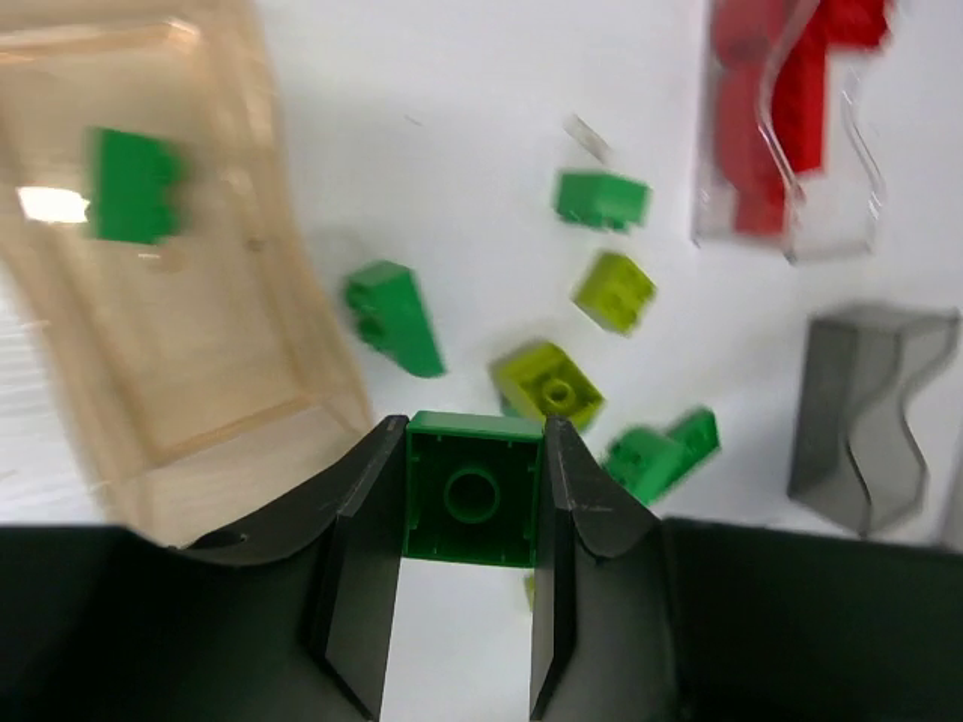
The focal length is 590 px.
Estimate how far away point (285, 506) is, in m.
0.089
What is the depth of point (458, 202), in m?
0.263
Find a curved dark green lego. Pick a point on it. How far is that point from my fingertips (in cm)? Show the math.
Where the fingertips would meet: at (457, 432), depth ≈ 14.9 cm
Curved dark green lego: at (136, 169), depth ≈ 18.5 cm
Ahead = object depth - fingertip depth = 18.5 - 14.9 = 3.6 cm
Right of the fingertips ≈ -10.3 cm
Down from the fingertips ≈ -7.9 cm
Straight-line distance = sqrt(ahead^2 + right^2 + down^2) = sqrt(3.6^2 + (-10.3)^2 + (-7.9)^2) = 13.5 cm
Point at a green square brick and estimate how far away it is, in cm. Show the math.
Position in the image: (596, 199)
Edges: (557, 193), (647, 208)
Apparent size = sqrt((647 - 557)^2 + (208 - 193)^2) = 91 px
Actual size ≈ 4.3 cm
Distance from the camera = focal length * actual size / apparent size = 590 * 4.3 / 91 = 27.9 cm
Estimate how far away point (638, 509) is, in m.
0.087
